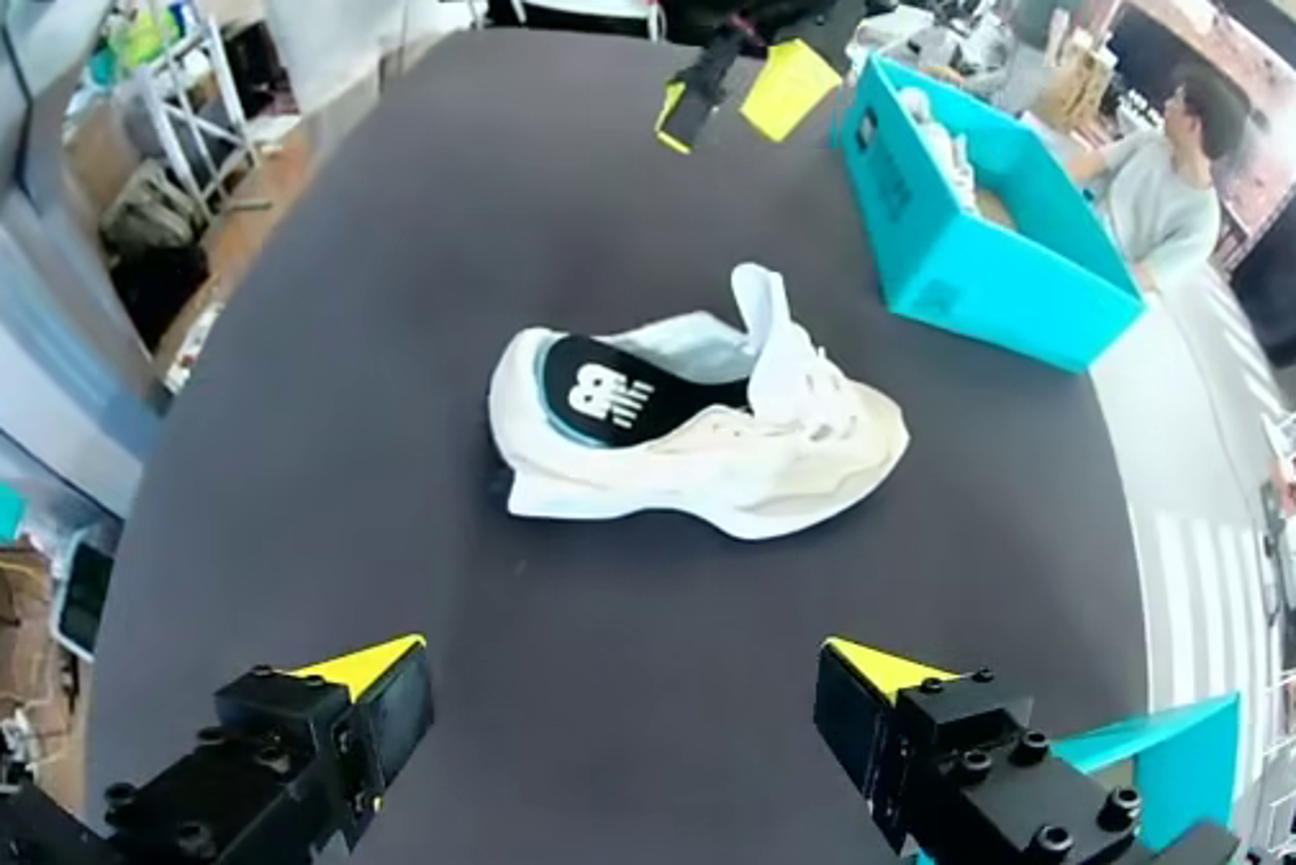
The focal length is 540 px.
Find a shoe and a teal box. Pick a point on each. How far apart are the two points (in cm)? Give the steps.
Shoe: pixel (701, 417), depth ~ 27.5 cm
Teal box: pixel (1043, 288), depth ~ 39.3 cm
Difference in the image plane ~ 39.4 cm
Depth difference = 39.3 - 27.5 = 11.8 cm
Straight-line distance = sqrt(difference in the image plane**2 + depth difference**2) = sqrt(39.4**2 + 11.8**2) = 41.1 cm
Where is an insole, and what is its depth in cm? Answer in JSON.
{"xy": [609, 396], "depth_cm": 29.4}
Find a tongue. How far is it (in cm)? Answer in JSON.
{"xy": [781, 347], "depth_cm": 24.6}
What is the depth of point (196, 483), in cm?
32.9
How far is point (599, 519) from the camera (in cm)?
35.6
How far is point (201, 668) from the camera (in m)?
0.270
